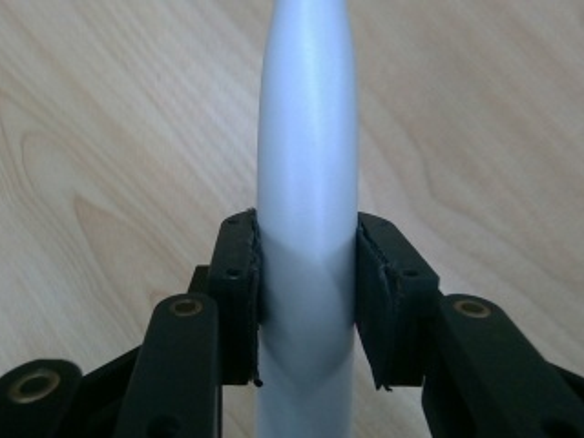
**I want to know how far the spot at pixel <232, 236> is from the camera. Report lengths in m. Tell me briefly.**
The depth of the spot at pixel <232, 236> is 0.091 m.

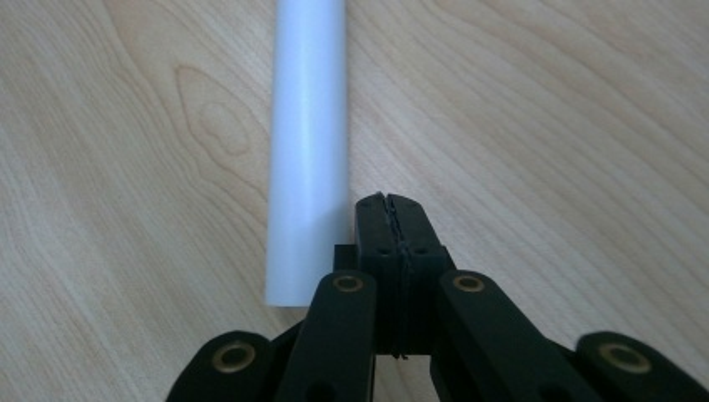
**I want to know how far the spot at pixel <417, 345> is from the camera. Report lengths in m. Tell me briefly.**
The depth of the spot at pixel <417, 345> is 0.079 m.

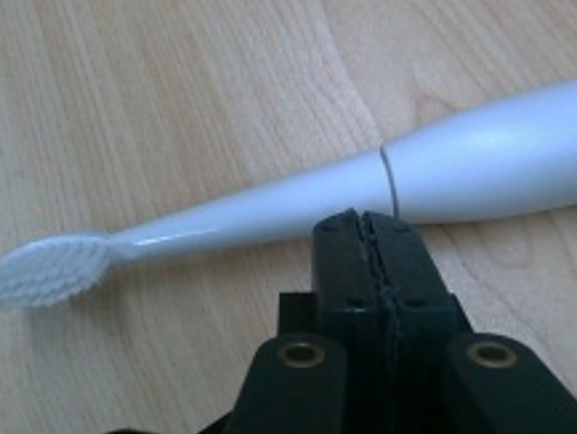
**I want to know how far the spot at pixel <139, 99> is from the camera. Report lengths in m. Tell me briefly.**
The depth of the spot at pixel <139, 99> is 0.144 m.

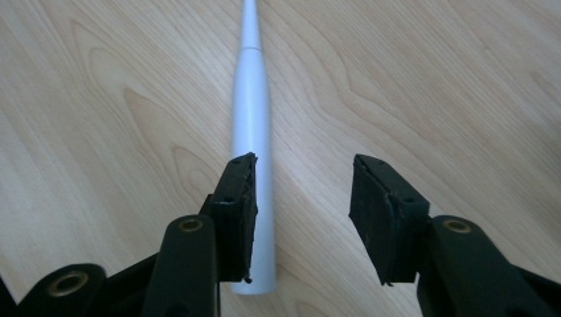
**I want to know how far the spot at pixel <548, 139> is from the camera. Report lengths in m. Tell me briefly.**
The depth of the spot at pixel <548, 139> is 0.191 m.

